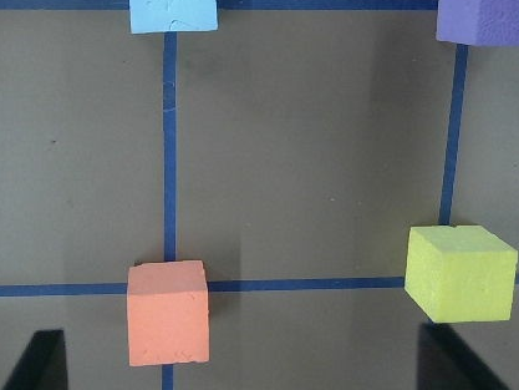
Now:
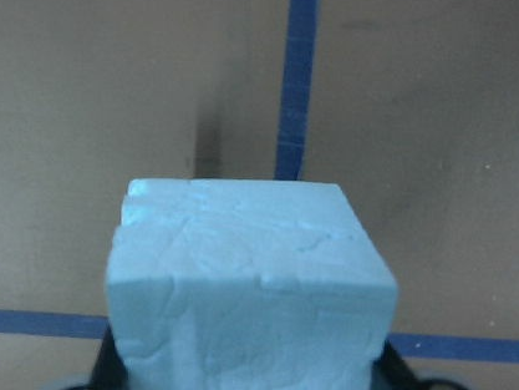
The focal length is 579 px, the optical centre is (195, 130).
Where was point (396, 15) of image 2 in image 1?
out of view
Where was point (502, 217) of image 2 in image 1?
out of view
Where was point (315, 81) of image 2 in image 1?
out of view
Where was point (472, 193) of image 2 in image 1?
out of view
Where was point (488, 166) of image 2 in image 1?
out of view
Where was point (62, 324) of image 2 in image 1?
[64, 4]
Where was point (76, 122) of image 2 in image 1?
out of view
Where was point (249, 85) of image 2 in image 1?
out of view
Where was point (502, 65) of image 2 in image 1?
out of view
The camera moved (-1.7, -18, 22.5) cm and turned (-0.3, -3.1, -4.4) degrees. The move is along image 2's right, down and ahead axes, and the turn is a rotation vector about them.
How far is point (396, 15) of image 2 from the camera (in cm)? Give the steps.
Match in image 1: out of view, so can't triangulate
Depth ≈ 19.7 cm
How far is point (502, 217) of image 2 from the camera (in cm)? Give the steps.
Match in image 1: out of view, so can't triangulate
Depth ≈ 21.2 cm
